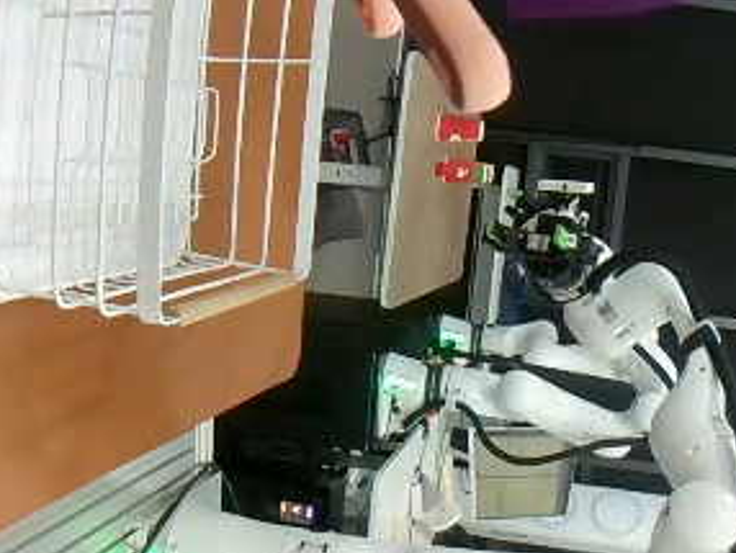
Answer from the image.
Is pixel x=19, y=374 further away from the camera than pixel x=410, y=83? Reply YES or NO.
NO
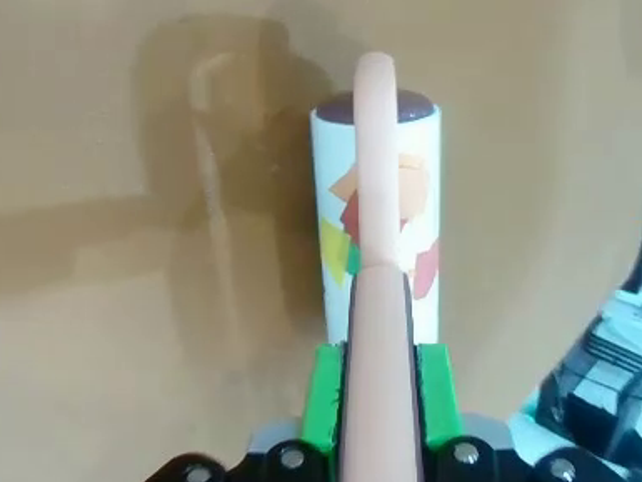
Is pixel x=57, y=322 further away from the camera than pixel x=249, y=197? Reply YES or NO.
NO
